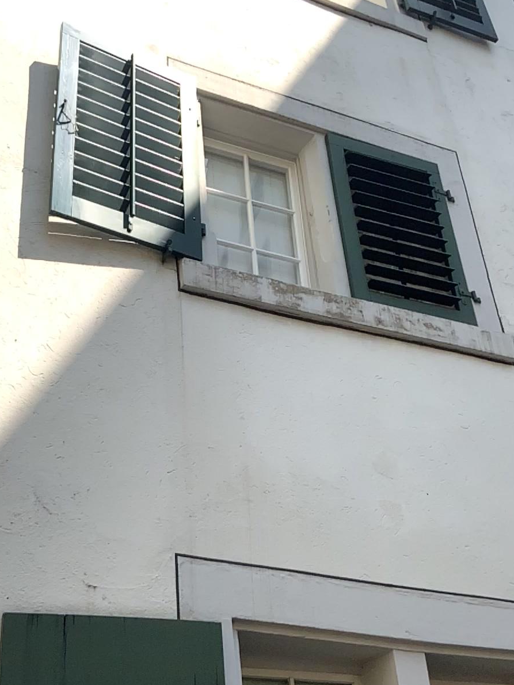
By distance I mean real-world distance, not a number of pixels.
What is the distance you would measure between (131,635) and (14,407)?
36.7 inches

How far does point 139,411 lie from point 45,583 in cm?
81

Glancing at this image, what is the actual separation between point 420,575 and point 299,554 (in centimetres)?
57

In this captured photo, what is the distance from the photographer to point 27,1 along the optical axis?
4561 millimetres

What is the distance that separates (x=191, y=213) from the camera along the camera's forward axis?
4.70 meters

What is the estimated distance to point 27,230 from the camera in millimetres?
3775

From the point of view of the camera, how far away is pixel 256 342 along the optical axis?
4.04 m

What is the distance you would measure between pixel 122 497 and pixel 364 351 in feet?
4.89

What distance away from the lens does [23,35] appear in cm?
444

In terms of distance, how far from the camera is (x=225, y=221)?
4.86 metres

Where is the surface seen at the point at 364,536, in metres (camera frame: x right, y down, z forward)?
(0.43, 0.79, 3.73)

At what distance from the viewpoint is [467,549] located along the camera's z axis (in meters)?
3.96

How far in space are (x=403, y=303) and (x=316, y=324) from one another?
761 millimetres

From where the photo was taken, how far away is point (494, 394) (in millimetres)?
4576

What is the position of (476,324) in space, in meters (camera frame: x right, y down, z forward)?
(1.13, -0.09, 4.87)

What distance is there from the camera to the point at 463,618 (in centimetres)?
376

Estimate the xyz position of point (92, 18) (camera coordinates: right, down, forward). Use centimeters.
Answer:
(-84, -165, 478)

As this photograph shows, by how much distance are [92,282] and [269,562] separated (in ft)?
4.44
